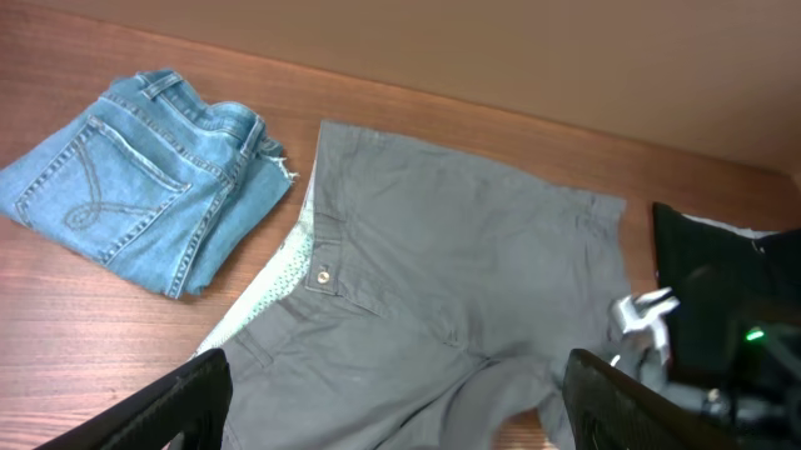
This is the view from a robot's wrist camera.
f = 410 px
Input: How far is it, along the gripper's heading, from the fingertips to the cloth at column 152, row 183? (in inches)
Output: 13.5 inches.
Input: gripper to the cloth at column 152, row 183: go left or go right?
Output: Left.
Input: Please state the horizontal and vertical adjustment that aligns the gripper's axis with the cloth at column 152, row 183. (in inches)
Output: Left by 10.6 inches, down by 3.1 inches.
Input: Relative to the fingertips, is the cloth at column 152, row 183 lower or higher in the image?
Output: Higher.
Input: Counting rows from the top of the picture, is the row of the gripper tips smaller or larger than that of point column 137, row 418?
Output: Smaller.
